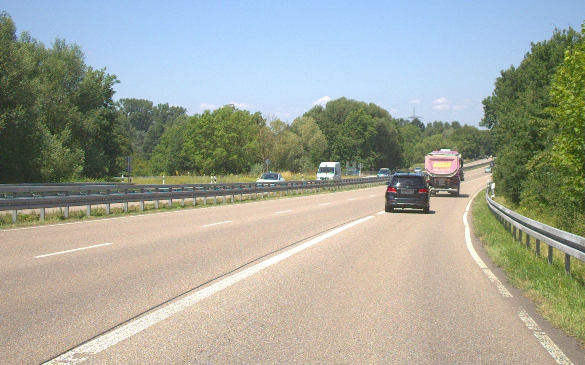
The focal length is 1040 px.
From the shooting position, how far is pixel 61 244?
20.0 metres

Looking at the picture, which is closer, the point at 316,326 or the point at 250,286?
the point at 316,326

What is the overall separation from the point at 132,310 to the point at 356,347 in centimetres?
290

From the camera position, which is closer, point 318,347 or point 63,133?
point 318,347

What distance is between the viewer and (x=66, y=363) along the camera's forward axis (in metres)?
7.93

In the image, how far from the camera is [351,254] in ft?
64.4

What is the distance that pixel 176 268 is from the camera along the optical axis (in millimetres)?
15721

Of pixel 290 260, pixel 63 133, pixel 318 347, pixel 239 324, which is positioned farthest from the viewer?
pixel 63 133

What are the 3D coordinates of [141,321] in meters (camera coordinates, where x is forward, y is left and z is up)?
(10.19, 1.45, -1.39)

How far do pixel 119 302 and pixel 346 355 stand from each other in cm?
371

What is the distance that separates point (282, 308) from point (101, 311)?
1.98m

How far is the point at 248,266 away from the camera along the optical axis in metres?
16.6

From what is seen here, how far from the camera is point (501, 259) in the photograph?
18.7 m

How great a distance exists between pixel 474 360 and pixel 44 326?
3923 millimetres

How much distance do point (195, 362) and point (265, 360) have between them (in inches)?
22.9

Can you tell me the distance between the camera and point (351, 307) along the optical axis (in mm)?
11797

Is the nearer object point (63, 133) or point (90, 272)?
point (90, 272)

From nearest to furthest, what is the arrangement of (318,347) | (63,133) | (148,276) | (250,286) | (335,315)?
(318,347) → (335,315) → (250,286) → (148,276) → (63,133)

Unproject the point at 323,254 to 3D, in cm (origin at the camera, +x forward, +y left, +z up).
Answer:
(1943, -62, -140)

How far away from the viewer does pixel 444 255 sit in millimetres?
20365

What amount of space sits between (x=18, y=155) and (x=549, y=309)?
188 ft

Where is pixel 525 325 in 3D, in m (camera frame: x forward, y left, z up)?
(10.75, -2.42, -1.51)

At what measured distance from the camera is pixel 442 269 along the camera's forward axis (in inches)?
675
